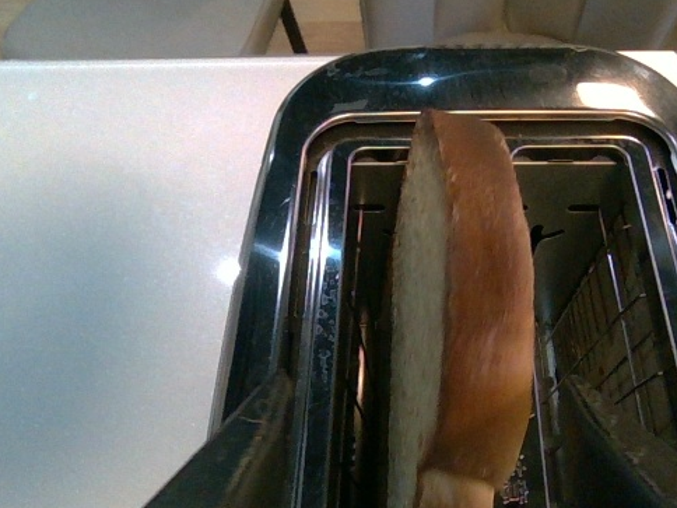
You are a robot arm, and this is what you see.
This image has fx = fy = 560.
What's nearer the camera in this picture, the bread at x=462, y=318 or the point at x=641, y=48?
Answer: The bread at x=462, y=318.
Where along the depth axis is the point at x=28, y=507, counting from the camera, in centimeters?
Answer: 32.8 centimeters.
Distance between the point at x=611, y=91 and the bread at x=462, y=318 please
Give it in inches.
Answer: 4.9 inches.
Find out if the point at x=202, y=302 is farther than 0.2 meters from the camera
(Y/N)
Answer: Y.
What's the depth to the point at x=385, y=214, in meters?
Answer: 0.208 meters.
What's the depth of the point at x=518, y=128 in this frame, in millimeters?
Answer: 179 millimeters.
